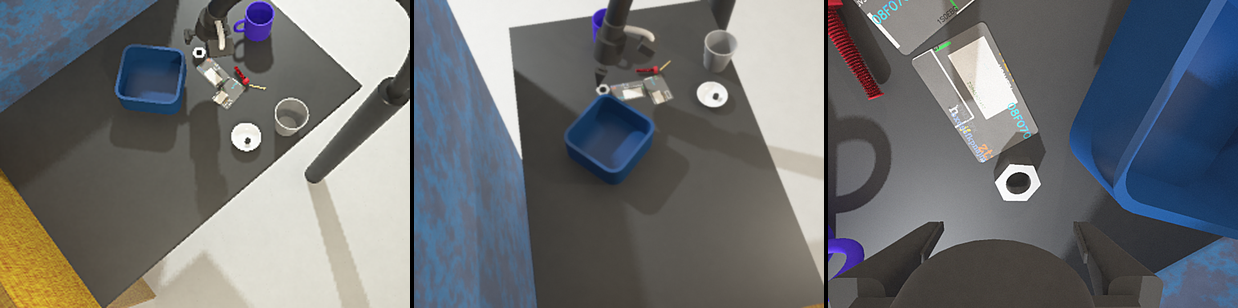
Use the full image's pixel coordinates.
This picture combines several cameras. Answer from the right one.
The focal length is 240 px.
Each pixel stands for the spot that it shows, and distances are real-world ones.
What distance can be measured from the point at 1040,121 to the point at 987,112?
4.2cm

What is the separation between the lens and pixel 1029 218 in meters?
0.23

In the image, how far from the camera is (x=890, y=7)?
0.460ft

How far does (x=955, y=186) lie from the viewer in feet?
0.65

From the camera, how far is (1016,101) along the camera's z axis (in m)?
0.18

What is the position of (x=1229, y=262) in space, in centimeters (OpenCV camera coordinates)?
(33.1, 18.2, 40.5)

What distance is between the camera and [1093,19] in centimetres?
16.8

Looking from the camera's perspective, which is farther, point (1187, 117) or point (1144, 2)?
point (1187, 117)

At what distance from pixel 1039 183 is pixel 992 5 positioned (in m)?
0.13

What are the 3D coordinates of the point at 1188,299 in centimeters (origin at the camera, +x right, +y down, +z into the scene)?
(25.1, 23.4, 38.7)

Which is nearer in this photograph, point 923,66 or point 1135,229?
point 923,66

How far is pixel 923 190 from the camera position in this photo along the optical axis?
19.2 cm

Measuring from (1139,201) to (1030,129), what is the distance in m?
0.09

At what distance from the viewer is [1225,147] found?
24.0 cm

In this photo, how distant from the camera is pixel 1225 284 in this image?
382mm

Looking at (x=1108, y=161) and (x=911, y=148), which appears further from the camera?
(x=911, y=148)
